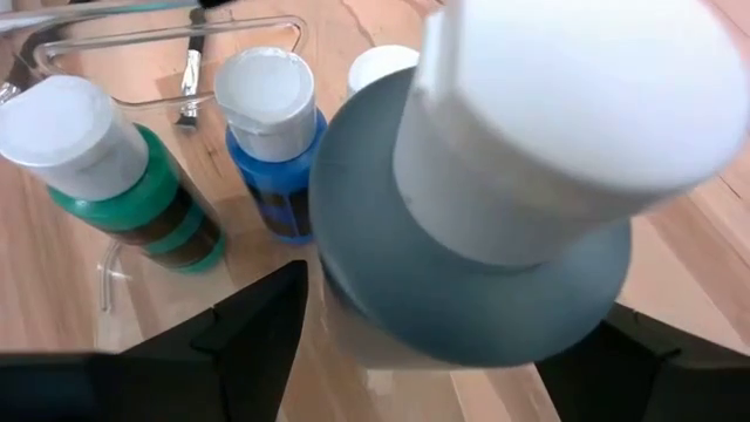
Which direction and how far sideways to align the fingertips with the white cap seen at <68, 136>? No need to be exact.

3 inches left

